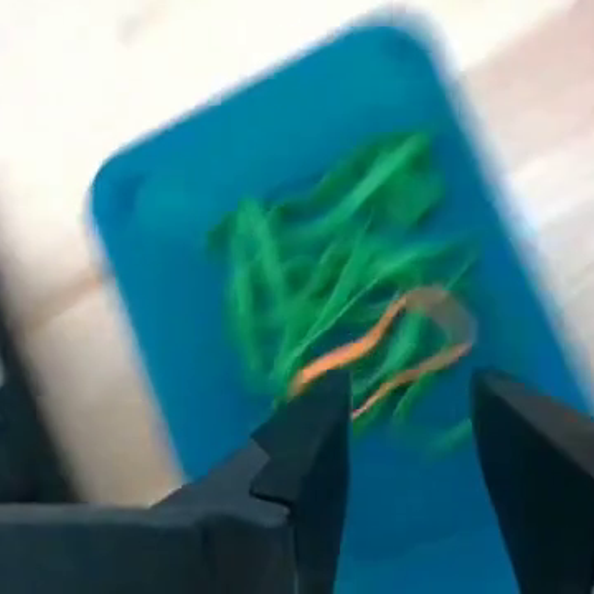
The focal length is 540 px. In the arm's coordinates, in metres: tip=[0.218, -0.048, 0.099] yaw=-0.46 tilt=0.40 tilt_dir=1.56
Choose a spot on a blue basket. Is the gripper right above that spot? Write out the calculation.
Blue basket: at (259, 142)
Spot straight below the gripper: (433, 352)
Error right in the picture ≈ -0.061 m
Error up in the picture ≈ 0.079 m
Picture right, in the arm's axes = (cos(yaw), sin(yaw)) = (cos(-0.46), sin(-0.46)) = (0.896, -0.444)
Picture up, in the arm's axes = (-sin(yaw), cos(yaw)) = (0.444, 0.896)
Move = error right × picture right + error up × picture up = -0.061 × (0.896, -0.444) + 0.079 × (0.444, 0.896) = (-0.020, 0.098) m
Target = tip + move = (0.218, -0.048) + (-0.020, 0.098) = (0.198, 0.050) m
Length of the move = √((-0.020)² + 0.098²) = 0.100 m
Lined up (within 0.02 m)? 0.100 ≥ 0.02, so no
